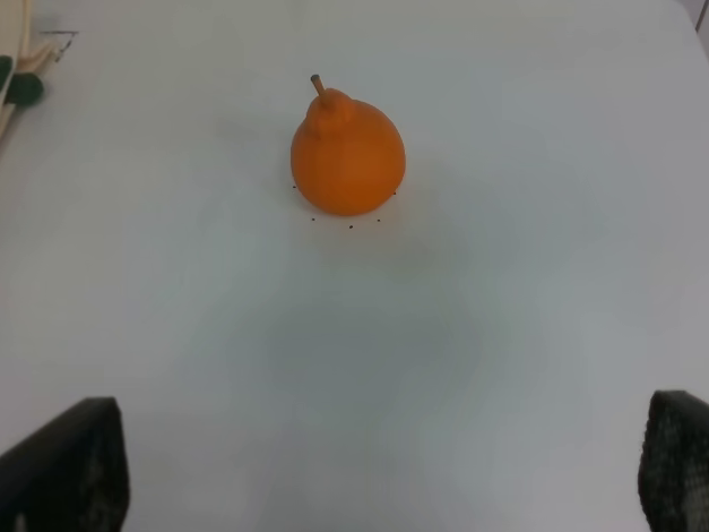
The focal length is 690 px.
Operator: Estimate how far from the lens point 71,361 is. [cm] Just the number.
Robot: 37.9
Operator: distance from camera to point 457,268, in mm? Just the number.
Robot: 413
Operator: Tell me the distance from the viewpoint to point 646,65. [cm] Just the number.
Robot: 53.9
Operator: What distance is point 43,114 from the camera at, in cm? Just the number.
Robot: 51.8
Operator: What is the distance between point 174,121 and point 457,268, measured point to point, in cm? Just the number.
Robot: 24.3
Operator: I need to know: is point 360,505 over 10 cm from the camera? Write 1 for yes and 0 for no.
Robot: 1
